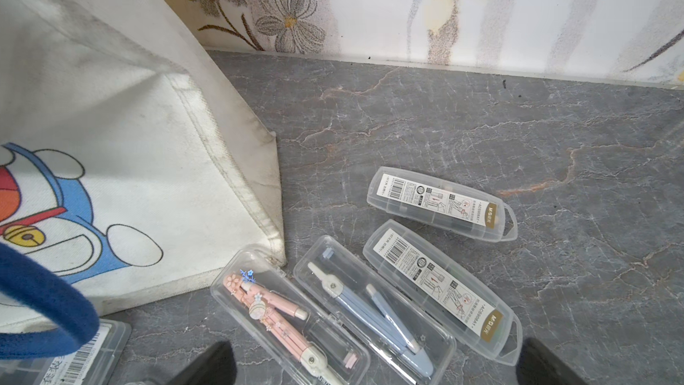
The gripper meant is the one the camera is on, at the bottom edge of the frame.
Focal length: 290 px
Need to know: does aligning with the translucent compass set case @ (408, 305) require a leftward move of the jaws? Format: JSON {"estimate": false}
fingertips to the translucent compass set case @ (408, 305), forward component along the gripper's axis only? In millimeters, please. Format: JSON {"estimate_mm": 109}
